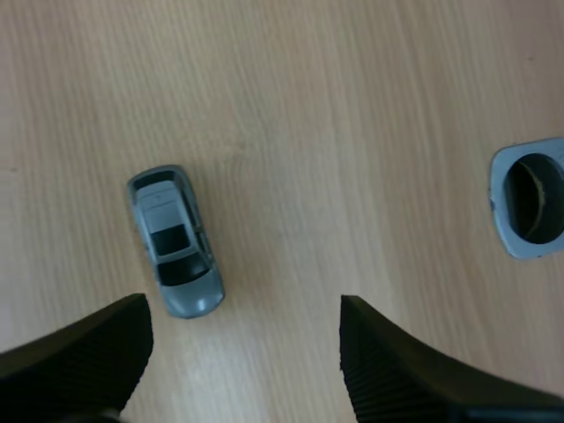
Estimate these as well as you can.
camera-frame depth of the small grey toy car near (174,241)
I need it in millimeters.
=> Around 139 mm.
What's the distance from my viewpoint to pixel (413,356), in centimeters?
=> Around 7.2 cm.
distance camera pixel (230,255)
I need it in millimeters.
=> Around 165 mm.
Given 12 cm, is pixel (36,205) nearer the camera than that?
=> No.
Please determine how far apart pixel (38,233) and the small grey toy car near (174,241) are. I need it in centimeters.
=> Around 6.3 cm.
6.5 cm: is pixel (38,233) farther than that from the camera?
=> Yes.
